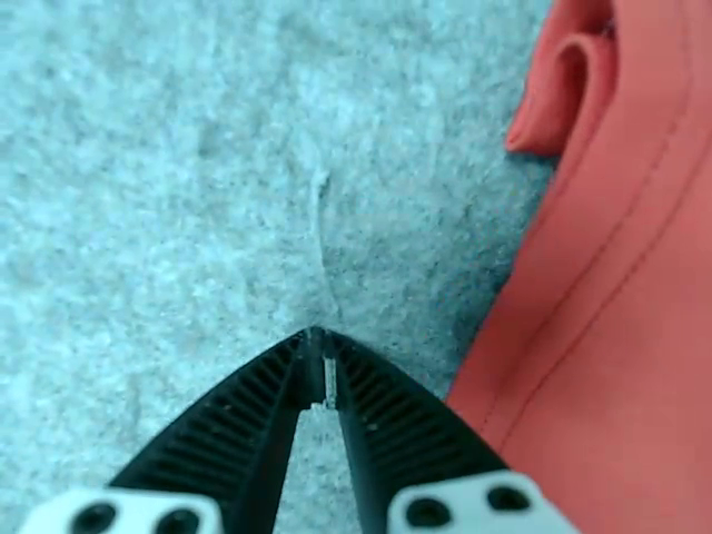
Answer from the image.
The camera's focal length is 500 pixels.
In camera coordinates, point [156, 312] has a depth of 114 millimeters.
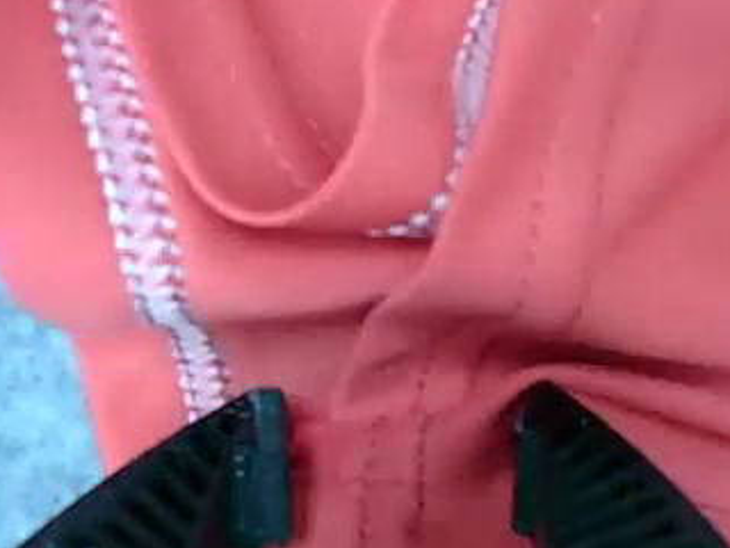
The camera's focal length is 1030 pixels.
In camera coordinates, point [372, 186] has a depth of 125 millimeters.
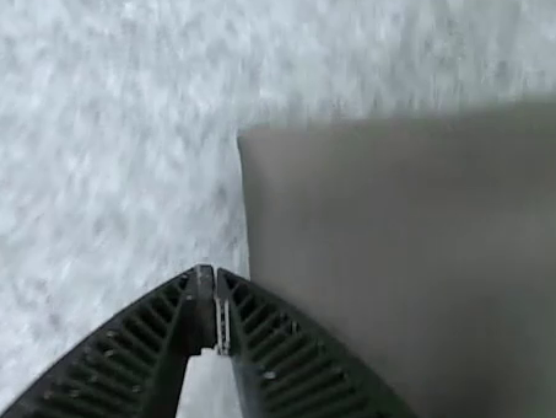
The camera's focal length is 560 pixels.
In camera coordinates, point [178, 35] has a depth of 139 millimeters.
